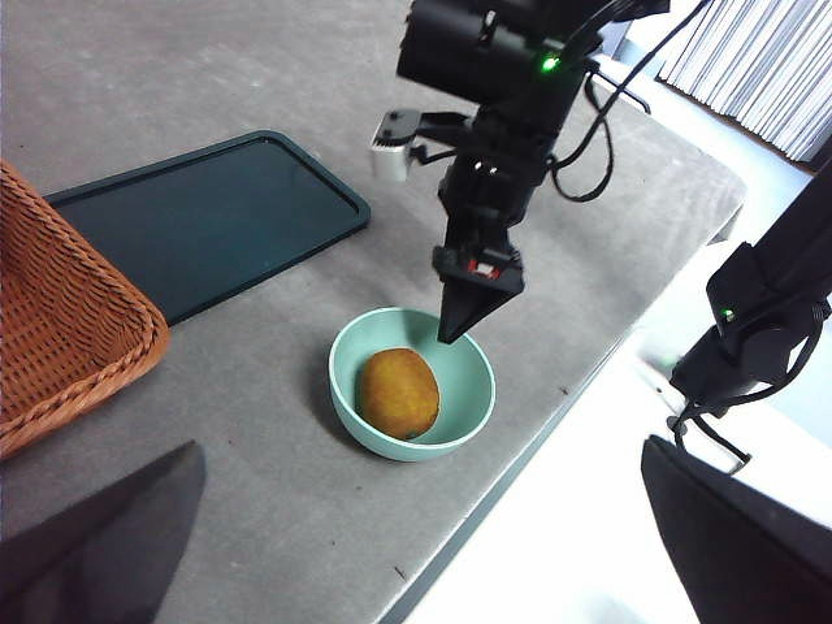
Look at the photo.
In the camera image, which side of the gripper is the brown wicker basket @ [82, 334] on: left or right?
left
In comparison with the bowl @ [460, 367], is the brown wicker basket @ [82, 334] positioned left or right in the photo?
left
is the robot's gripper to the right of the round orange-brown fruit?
yep
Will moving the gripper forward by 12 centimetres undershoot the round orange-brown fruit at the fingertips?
yep
